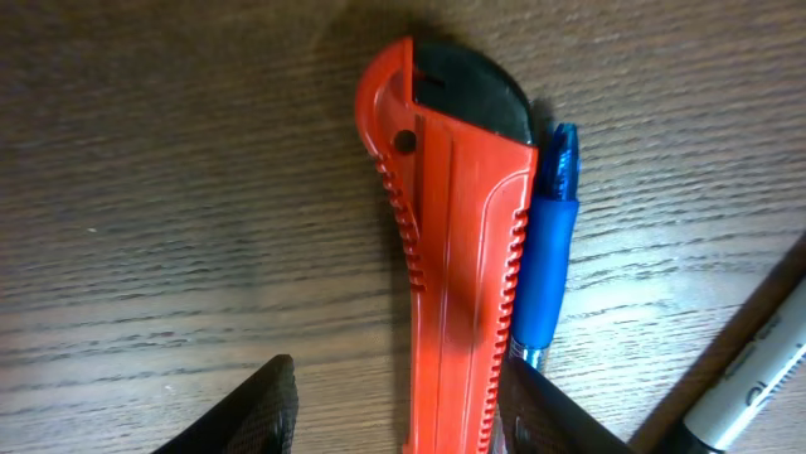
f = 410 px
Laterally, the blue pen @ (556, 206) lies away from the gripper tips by 3.6 centimetres right.
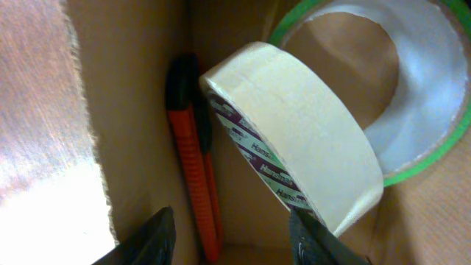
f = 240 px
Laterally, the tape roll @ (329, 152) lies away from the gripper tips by 3.5 centimetres right.
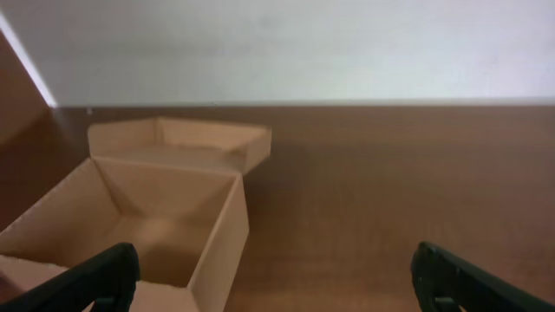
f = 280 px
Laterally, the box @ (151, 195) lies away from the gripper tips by 16.0 centimetres left.
